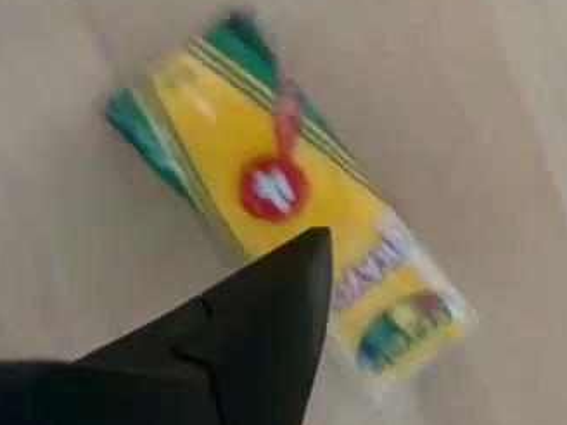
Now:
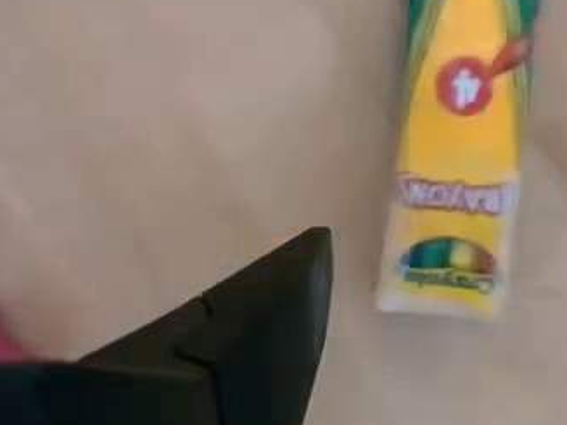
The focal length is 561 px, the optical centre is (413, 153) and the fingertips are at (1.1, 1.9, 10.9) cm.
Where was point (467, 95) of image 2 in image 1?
[283, 194]
